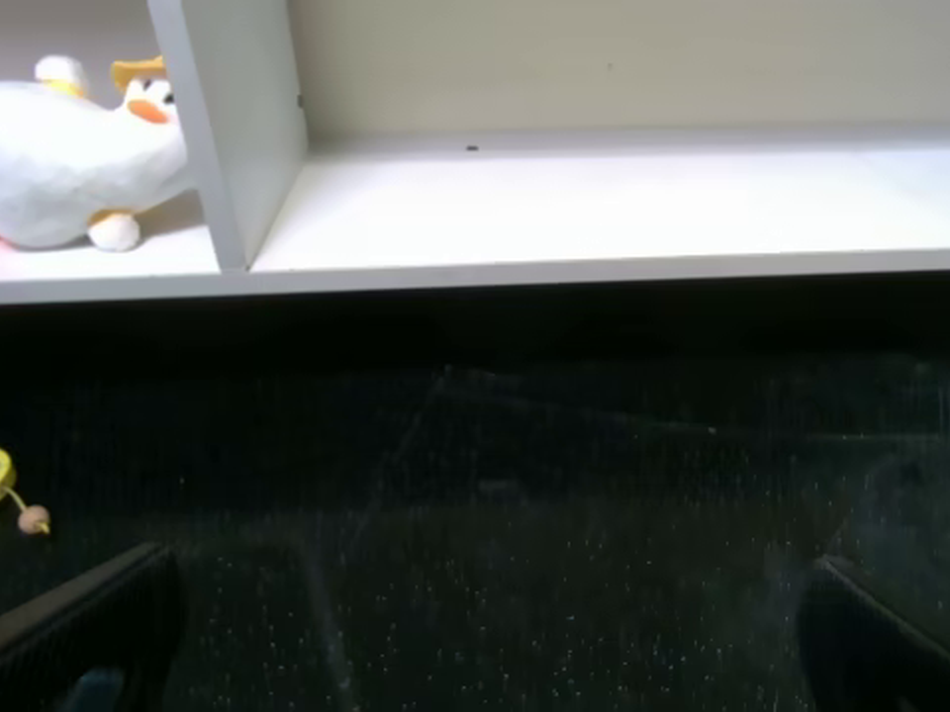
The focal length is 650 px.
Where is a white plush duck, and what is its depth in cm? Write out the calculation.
Location: (62, 165)
Edges: (66, 58), (66, 242)
Size in the image = 242 - 58 = 184 px
Physical size ~ 8.6 cm
Depth = focal length * physical size / size in the image = 650 * 8.6 / 184 = 30.4 cm
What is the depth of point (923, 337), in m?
0.410
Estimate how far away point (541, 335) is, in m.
0.413
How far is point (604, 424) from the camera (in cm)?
34.6
